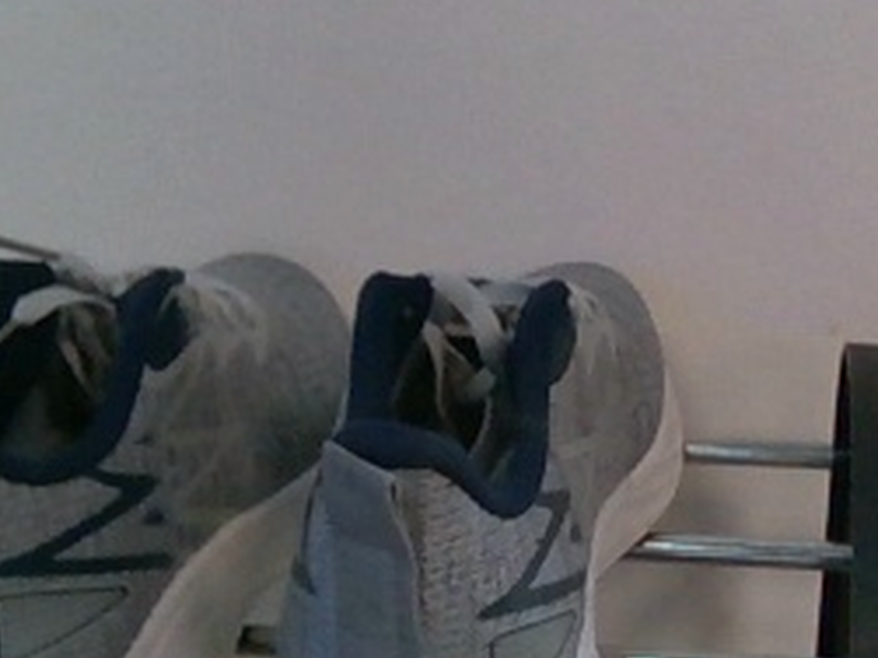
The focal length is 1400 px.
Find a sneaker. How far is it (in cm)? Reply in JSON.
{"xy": [529, 379], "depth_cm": 35.0}
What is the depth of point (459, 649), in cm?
30.8
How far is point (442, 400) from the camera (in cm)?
34.3
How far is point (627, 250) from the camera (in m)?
0.540
